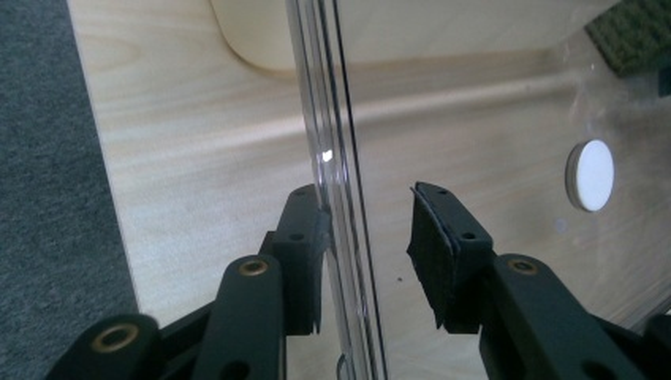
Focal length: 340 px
> camera to the point at x=185, y=155 longer than camera to the point at x=90, y=243?
No
> When you look at this photo, can you tell me which of the two, the point at x=614, y=84 or the point at x=290, y=130, is positioned farther away from the camera that took it?
point at x=614, y=84
> i need the depth for the point at x=219, y=38
(in inches)
7
